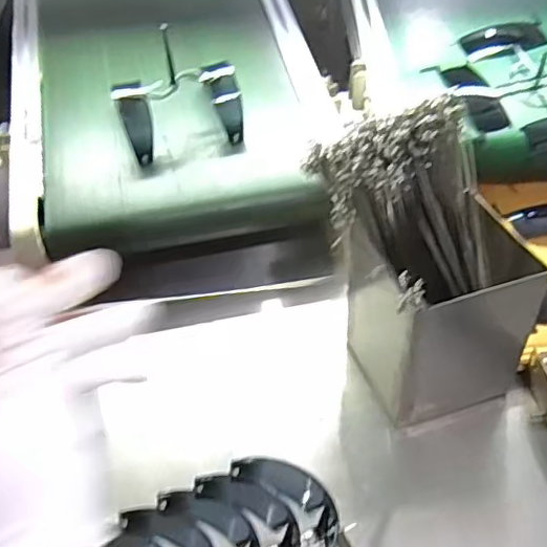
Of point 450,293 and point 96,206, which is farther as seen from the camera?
point 96,206

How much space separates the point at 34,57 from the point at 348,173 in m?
0.73

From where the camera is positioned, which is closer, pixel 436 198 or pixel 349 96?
pixel 436 198

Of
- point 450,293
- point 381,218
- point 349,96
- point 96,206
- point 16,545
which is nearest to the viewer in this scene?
point 16,545

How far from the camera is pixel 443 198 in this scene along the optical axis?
0.63 metres

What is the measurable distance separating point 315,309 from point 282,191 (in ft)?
0.60

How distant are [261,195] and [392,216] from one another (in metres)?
0.35

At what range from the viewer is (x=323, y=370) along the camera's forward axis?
0.83 m

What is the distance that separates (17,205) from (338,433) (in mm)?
540

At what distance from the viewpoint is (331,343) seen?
83.0 cm

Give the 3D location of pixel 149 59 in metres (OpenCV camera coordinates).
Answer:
(-0.207, -0.356, 1.023)

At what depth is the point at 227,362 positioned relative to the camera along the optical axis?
0.80m

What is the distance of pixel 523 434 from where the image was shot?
2.373ft

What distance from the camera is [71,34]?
1067mm

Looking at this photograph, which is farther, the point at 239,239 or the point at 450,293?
the point at 239,239

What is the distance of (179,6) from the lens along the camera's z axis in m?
1.11

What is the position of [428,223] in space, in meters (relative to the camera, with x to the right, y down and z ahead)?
(0.160, -0.051, 0.624)

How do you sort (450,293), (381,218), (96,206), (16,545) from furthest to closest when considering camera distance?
1. (96,206)
2. (450,293)
3. (381,218)
4. (16,545)

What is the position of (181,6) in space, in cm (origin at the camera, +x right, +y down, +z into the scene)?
(-16.4, -47.8, 110.6)

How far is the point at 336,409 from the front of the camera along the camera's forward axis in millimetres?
827

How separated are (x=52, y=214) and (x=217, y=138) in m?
0.26

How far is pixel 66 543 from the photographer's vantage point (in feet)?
0.88

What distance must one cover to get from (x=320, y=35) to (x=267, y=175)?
37.8 centimetres
